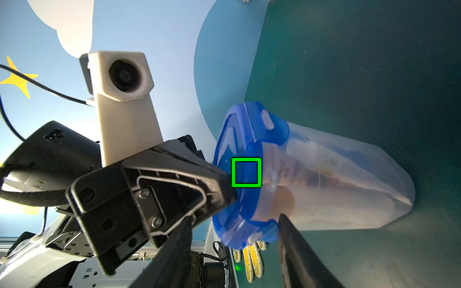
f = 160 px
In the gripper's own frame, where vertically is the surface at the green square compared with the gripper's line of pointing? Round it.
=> Relative to where the jaws point in the wrist view, the surface at the green square is 3 centimetres up.
